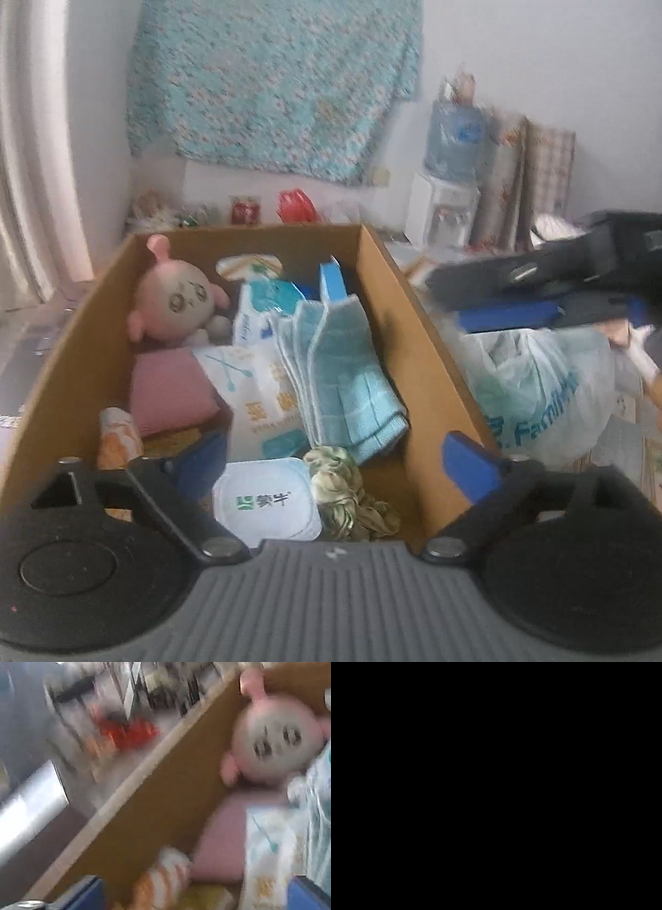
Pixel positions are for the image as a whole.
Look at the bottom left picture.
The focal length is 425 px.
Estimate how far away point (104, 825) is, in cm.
42.7
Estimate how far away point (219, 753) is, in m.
0.513
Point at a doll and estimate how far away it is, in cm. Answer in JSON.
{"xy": [270, 743], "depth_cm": 45.6}
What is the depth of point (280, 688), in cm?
47.8
